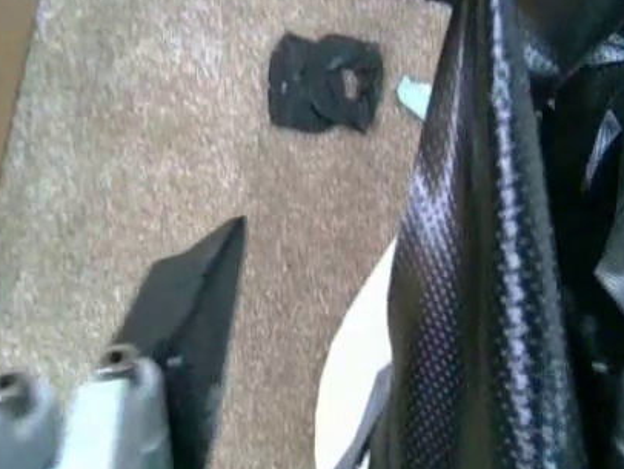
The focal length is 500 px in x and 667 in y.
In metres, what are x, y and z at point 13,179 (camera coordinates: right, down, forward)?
(-0.208, -0.029, 0.350)

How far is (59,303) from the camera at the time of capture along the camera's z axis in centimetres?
33.7

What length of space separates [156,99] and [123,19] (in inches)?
2.12

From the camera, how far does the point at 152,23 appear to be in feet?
1.25

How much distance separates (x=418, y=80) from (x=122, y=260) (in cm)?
25.2

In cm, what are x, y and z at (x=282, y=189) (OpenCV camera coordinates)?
(-2.2, -2.5, 37.6)

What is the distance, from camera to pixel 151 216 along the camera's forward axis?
359 mm

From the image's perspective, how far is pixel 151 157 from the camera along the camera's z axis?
0.37 meters

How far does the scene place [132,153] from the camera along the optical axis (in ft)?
1.20

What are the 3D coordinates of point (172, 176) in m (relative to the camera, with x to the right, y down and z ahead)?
(-0.101, -0.032, 0.366)

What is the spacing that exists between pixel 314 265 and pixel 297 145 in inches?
2.79

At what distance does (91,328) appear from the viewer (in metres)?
0.34

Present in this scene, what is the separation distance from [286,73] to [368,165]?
83 millimetres

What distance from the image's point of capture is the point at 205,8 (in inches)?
15.35

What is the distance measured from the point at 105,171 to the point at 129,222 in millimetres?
34

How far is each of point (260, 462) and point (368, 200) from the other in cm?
16.4

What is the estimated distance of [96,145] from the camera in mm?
363

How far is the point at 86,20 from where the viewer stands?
37.8 cm
